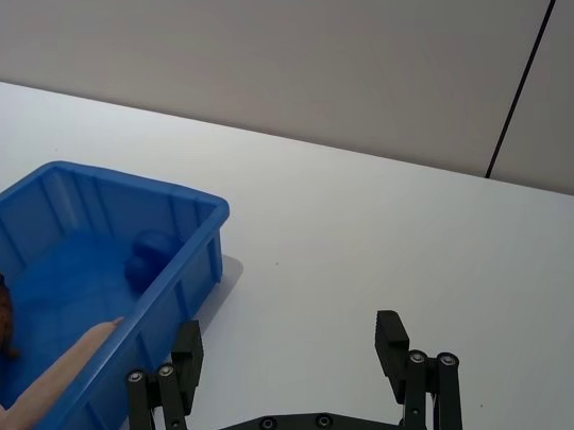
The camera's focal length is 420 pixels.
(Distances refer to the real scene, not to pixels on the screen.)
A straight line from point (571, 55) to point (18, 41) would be seventy-two centimetres long.
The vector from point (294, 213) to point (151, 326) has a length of twenty centimetres.
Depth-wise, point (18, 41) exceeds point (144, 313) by thirty-nine centimetres.
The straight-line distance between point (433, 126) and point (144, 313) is thirty-seven centimetres.
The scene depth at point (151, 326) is twenty-six centimetres.
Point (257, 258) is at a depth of thirty-eight centimetres.
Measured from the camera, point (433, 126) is forty-seven centimetres away.
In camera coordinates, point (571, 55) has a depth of thirty-eight centimetres.
